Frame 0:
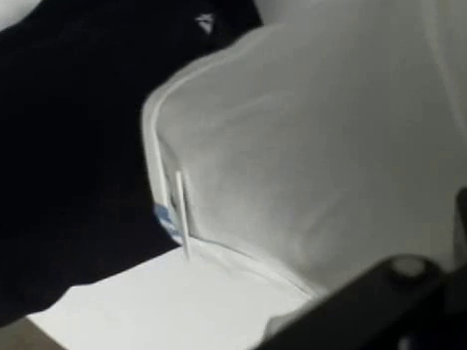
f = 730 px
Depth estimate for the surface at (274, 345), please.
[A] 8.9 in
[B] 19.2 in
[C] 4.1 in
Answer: [C]
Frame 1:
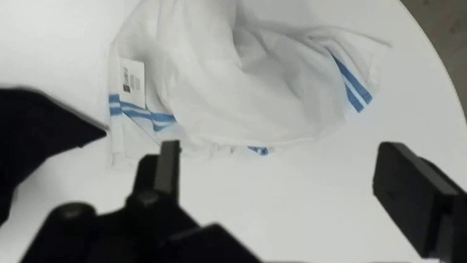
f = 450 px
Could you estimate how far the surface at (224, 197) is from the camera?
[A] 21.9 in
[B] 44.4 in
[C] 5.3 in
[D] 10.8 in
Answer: [A]
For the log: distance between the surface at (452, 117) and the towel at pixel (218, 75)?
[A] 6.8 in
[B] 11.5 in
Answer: [B]
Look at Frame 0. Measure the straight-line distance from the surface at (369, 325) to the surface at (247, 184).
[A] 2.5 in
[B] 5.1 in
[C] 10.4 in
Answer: [B]
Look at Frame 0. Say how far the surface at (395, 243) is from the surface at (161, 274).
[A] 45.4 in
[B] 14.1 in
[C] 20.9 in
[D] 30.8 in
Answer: [C]
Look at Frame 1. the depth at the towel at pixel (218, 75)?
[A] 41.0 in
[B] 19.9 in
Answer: [B]
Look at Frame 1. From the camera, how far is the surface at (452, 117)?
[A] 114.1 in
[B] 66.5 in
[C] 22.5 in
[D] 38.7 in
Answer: [C]
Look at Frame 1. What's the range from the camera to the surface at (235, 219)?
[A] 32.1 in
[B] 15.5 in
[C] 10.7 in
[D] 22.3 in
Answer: [D]
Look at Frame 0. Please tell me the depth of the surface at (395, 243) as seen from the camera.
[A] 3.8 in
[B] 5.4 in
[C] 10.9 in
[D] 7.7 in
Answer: [D]
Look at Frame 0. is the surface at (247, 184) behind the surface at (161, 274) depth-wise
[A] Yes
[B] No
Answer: [B]
